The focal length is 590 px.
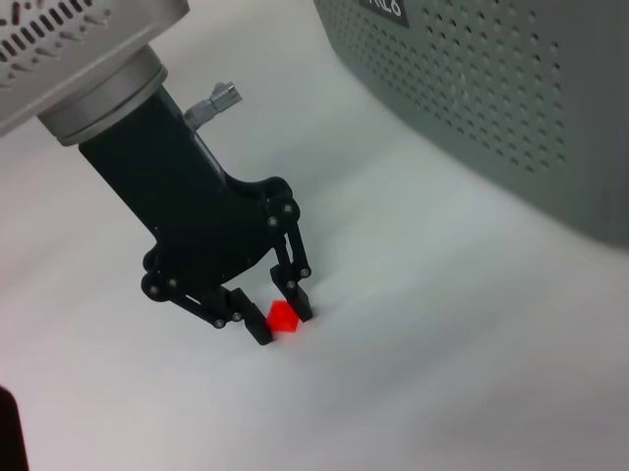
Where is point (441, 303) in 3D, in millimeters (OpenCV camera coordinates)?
(65, 35, 320)

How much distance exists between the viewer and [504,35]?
0.254 metres

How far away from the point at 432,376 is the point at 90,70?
205mm

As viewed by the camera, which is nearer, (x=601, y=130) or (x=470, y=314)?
(x=601, y=130)

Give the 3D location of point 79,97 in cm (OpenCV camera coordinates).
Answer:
(-8.6, -5.1, 21.5)

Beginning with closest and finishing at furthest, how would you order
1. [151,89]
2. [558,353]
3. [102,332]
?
[151,89], [558,353], [102,332]

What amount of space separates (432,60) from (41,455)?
1.045ft

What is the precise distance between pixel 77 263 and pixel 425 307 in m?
0.275

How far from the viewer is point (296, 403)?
1.031ft

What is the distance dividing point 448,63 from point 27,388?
330mm

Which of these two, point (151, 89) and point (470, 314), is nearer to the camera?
point (151, 89)

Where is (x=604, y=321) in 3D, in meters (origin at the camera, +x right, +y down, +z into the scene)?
(0.134, 0.039, 0.283)

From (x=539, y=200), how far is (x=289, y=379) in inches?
6.55

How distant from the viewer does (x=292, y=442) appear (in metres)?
0.302

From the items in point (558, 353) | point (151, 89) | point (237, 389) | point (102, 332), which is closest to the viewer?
point (151, 89)

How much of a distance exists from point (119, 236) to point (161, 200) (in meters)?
0.221

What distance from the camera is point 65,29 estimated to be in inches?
7.71

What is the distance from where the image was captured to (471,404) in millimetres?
281

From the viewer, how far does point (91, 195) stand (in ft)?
1.652

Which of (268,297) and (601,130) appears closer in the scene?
(601,130)

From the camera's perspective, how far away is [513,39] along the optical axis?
25.0 centimetres

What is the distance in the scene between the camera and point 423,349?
0.307 meters

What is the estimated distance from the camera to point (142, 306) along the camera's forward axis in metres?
0.401
